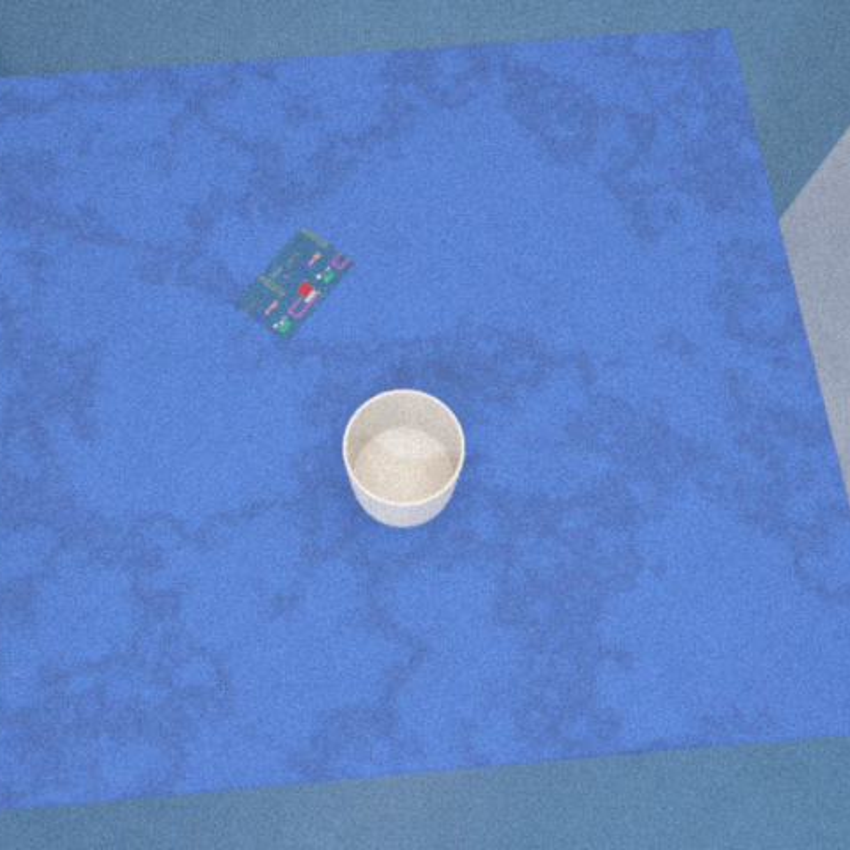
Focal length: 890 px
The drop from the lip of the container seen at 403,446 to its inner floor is 6.9 centimetres.
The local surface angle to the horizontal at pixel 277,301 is 0 degrees.
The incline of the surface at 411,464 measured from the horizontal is 0 degrees.
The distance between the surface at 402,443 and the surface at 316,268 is 16.1 centimetres.
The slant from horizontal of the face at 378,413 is 89 degrees.
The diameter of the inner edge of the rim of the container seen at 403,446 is 7.5 centimetres.
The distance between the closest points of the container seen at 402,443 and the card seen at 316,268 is 10.2 centimetres.
